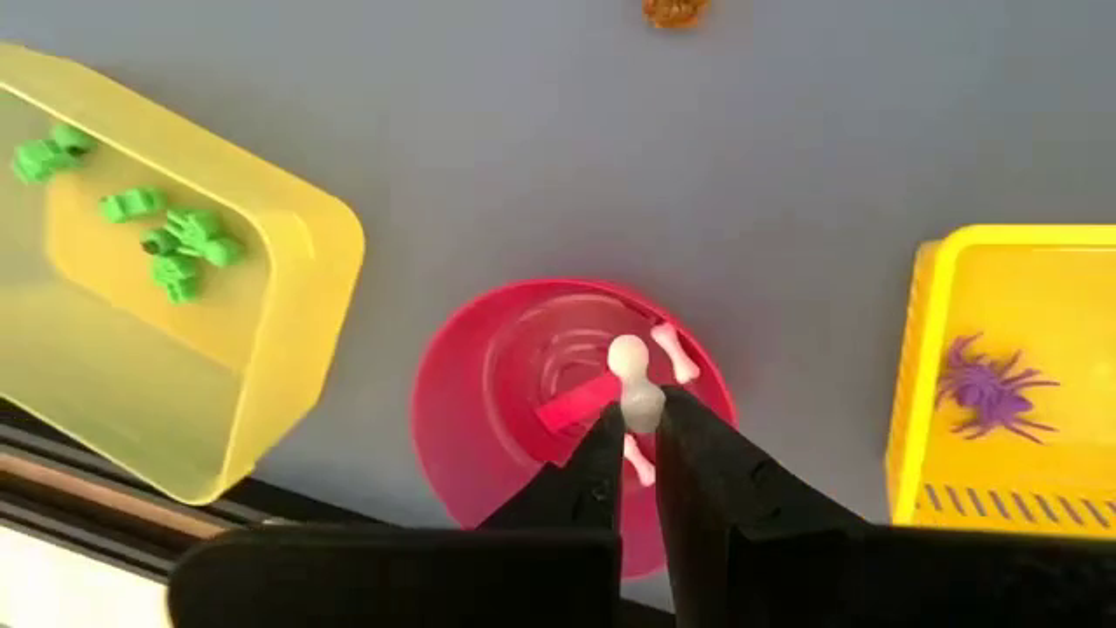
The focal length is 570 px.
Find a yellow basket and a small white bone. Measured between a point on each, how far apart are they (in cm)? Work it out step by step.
Yellow basket: pixel (176, 384), depth ≈ 26.7 cm
Small white bone: pixel (665, 334), depth ≈ 21.1 cm
Offset in the image plane ≈ 22.4 cm
Depth offset = 26.7 − 21.1 = 5.6 cm
Straight-line distance = √(offset in the image plane² + depth offset²) = √(22.4² + 5.6²) = 23.1 cm
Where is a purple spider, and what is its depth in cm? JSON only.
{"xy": [973, 381], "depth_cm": 19.8}
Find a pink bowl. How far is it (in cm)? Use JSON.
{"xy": [517, 349], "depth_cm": 23.9}
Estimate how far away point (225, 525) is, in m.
0.289
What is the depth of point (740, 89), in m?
0.195
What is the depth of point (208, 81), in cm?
24.0
